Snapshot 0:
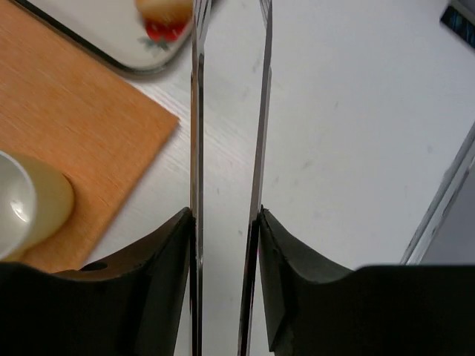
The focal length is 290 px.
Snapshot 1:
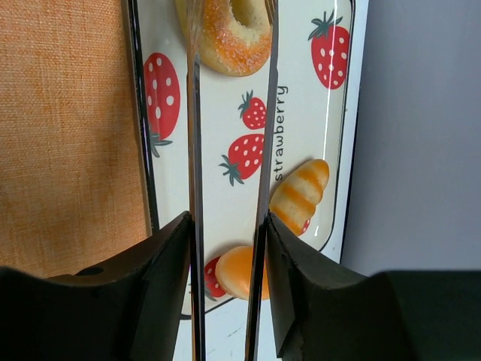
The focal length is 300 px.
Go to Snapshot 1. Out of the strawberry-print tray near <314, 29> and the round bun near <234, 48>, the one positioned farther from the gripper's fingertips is the strawberry-print tray.
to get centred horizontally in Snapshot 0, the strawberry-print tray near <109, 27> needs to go right.
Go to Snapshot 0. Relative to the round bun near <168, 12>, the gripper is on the right.
